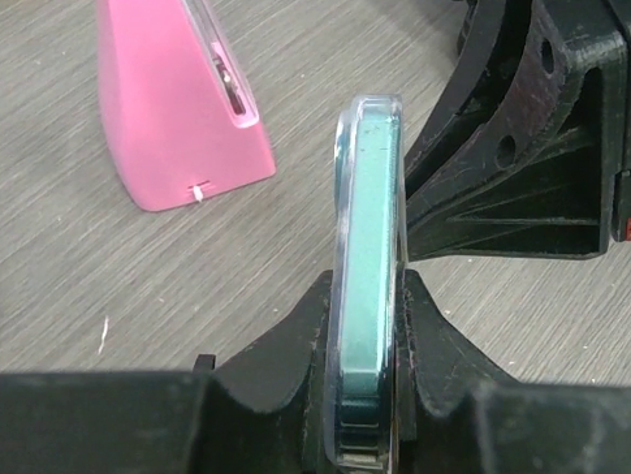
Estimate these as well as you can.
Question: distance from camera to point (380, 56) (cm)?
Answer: 49.3 cm

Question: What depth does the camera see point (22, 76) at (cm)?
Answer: 47.6 cm

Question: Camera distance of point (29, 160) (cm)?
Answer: 44.5 cm

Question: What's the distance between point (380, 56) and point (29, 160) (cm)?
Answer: 29.7 cm

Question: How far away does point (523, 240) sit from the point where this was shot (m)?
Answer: 0.185 m

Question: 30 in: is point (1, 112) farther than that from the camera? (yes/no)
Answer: No

